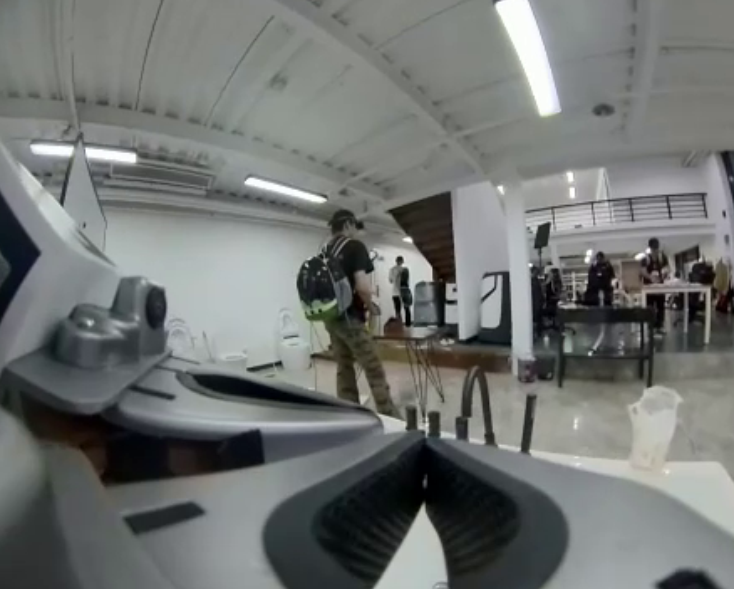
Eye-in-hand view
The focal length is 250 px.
hey which is further back, the point at (196,301) or the point at (552,148)
Reply in plain English.
The point at (196,301) lies farther out.
hey which is further back, the point at (309,103) or the point at (305,175)
Reply in plain English.
The point at (305,175) lies farther out.
hey which is further back, the point at (599,146) or the point at (409,170)
Reply in plain English.
The point at (409,170) lies farther out.
Find the distance between the point at (572,356) and the camera. (Unit: cm) Reply in plain English.
I'd say 203 centimeters.
